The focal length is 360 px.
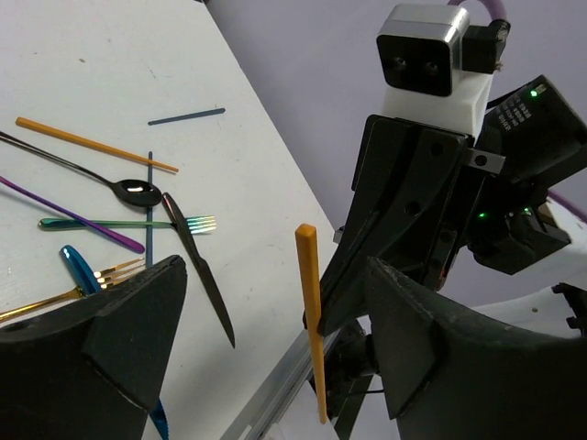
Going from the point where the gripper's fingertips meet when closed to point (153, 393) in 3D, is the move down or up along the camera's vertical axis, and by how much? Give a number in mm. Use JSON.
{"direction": "down", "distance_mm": 38}

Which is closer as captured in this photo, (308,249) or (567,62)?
(308,249)

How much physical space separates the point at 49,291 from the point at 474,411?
1.188 feet

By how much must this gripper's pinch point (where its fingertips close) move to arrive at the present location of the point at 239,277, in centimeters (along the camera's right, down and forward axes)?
(-6.2, 6.1, 37.0)

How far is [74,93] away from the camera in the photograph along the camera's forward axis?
0.43 metres

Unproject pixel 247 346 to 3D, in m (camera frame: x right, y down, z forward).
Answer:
(-0.052, 0.164, 0.477)

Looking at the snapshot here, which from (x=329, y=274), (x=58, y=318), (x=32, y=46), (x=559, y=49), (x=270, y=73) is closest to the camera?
(x=58, y=318)

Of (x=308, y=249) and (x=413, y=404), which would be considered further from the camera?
(x=308, y=249)

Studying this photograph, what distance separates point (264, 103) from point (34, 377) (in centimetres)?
85.2

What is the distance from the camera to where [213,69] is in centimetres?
69.5

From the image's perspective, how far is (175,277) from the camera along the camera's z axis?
13.4 cm

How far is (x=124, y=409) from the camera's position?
0.09 meters

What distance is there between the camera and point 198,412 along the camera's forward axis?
1.273 feet

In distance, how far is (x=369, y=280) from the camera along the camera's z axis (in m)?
0.14

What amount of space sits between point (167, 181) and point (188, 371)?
24.4 centimetres

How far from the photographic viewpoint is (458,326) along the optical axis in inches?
2.94

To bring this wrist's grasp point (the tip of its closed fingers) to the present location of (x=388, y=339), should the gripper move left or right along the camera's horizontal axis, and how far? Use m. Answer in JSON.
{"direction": "right", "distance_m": 0.037}

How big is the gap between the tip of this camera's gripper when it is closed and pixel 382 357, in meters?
0.06

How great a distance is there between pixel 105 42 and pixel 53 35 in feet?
0.25

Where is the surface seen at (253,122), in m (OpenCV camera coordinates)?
(-0.067, -0.205, 0.731)

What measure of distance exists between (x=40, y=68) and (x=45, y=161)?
0.410 ft

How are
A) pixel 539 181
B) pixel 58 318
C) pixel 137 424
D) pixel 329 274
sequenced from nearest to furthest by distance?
pixel 58 318
pixel 137 424
pixel 329 274
pixel 539 181

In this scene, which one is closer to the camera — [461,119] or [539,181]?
[461,119]

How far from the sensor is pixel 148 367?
0.11m

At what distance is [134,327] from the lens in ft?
0.33

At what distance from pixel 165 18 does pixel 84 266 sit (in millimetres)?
505

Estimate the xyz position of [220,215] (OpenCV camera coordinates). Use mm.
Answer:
(-99, -11, 542)
